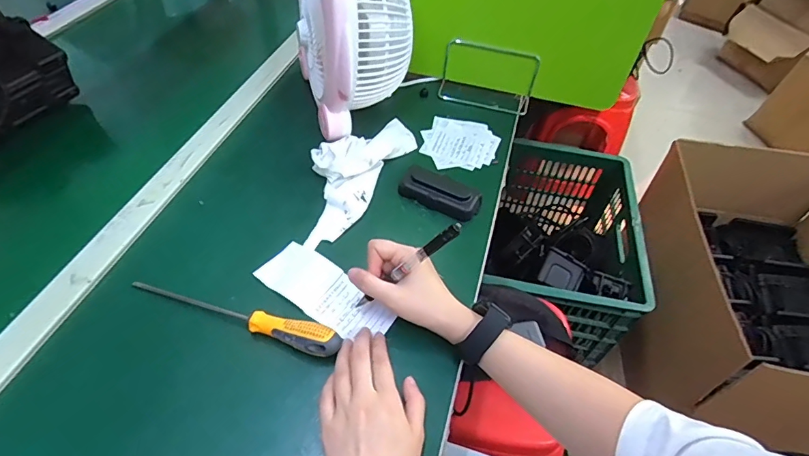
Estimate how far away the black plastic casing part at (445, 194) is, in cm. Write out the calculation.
Endpoints: (404, 175), (478, 210)
Actual size ~ 11.0 cm
Size in pixels = sqrt((478 - 404)**2 + (210 - 175)**2) = 82 px
Focal length ~ 460 px
Depth = focal length * actual size / size in pixels = 460 * 11.0 / 82 = 61.7 cm
